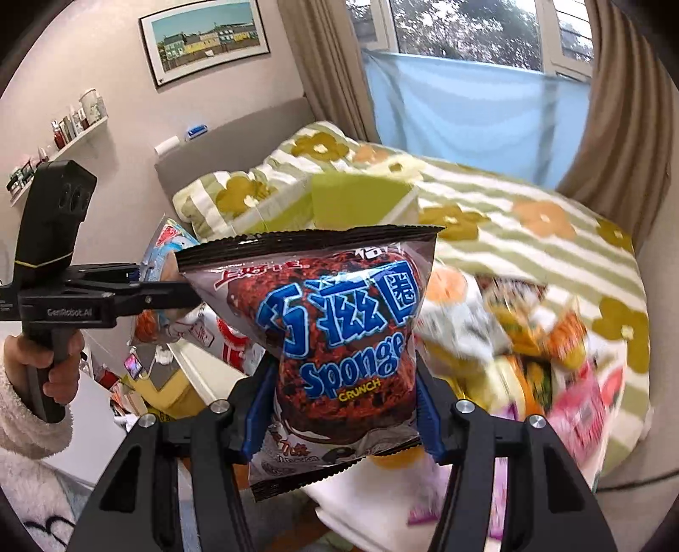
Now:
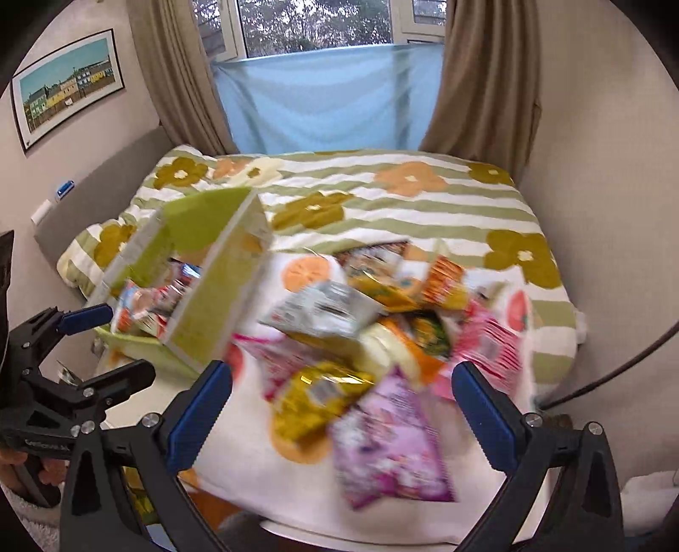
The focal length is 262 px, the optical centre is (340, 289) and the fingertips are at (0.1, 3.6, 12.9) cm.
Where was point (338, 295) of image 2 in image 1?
[483, 321]
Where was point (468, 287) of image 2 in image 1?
[588, 350]
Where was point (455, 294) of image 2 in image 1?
[575, 353]
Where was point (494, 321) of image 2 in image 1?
[598, 390]
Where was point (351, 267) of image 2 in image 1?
[494, 295]
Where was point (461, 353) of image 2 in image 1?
[564, 410]
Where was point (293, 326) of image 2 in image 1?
[435, 337]
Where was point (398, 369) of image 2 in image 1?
[513, 407]
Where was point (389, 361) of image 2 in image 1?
[507, 397]
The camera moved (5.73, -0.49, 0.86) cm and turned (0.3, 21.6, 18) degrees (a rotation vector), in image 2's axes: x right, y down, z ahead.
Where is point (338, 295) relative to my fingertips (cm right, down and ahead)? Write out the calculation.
In image 1: (483, 321)
Lens distortion: too large to triangulate
Depth by eye ≈ 27.7 cm
Right of the camera = (x - centre x) × depth / focal length = (338 - 340) × 27.7 / 262 = -0.2 cm
Down from the camera = (y - centre y) × depth / focal length = (295 - 289) × 27.7 / 262 = 0.6 cm
Offset = (right, down, depth) - fingertips = (-0.2, 0.6, 27.7) - (0.1, 3.6, 12.9) = (-0.3, -3.0, 14.8) cm
Between the fingers? no
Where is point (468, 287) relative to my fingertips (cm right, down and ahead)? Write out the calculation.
In image 1: (588, 350)
Lens distortion: too large to triangulate
Depth by eye ≈ 29.1 cm
Right of the camera ≈ 15.6 cm
Down from the camera ≈ -0.3 cm
Offset = (right, down, depth) - fingertips = (15.6, -0.3, 29.1) - (0.1, 3.6, 12.9) = (15.5, -3.9, 16.2) cm
Between the fingers? no
